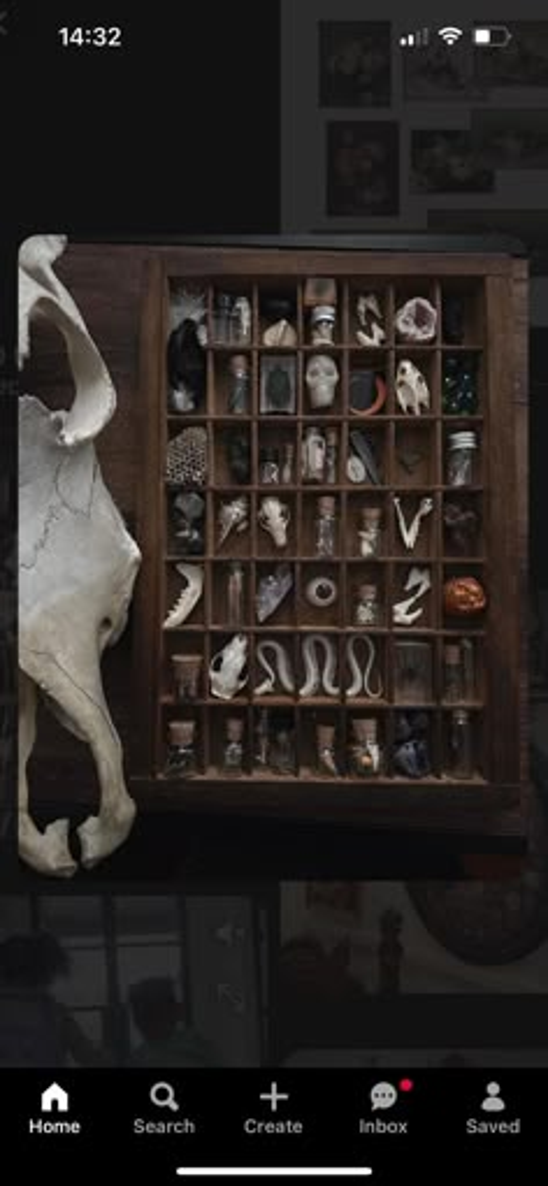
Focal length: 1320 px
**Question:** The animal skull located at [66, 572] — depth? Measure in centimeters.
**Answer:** 93.4

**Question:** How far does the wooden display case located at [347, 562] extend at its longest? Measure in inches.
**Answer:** 15.4

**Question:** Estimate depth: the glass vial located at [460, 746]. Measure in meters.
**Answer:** 0.922

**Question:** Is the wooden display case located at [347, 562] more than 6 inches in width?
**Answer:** yes

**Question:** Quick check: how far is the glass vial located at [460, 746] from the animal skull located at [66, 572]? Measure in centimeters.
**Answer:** 30.4

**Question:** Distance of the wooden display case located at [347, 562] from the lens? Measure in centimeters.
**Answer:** 89.8

